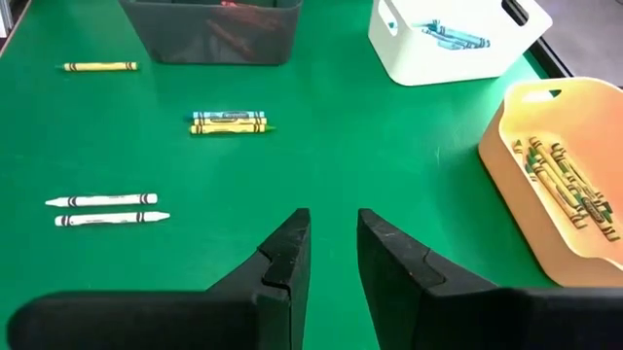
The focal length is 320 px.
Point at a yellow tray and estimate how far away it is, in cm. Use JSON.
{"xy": [574, 120], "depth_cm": 35.8}
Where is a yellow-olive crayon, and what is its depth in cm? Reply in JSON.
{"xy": [571, 213], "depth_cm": 32.3}
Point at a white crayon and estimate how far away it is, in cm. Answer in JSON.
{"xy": [148, 198], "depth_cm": 29.0}
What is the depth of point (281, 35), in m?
0.366
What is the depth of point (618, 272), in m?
0.223
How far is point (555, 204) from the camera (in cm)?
33.1
